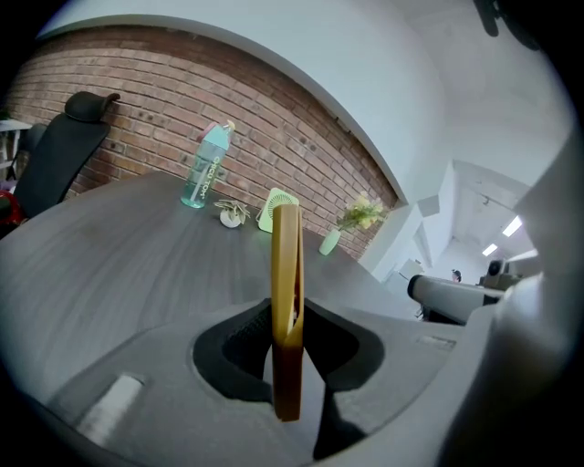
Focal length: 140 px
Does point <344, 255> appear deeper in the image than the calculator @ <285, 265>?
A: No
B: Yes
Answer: B
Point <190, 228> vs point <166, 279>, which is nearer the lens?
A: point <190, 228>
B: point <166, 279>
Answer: B
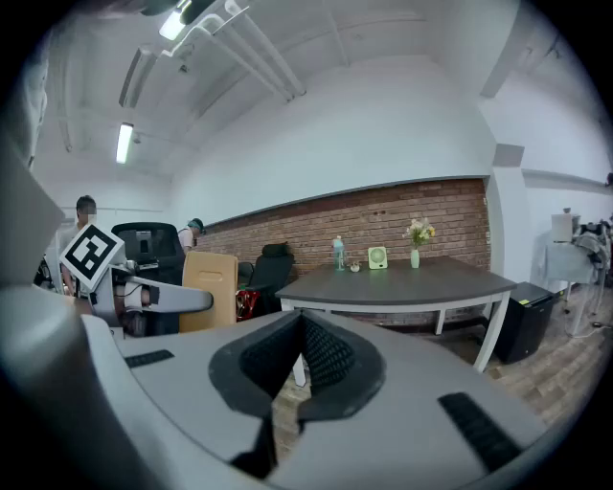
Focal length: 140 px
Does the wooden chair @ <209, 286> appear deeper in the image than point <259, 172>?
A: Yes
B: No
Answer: B
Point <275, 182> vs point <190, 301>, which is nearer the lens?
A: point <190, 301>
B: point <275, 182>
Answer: A
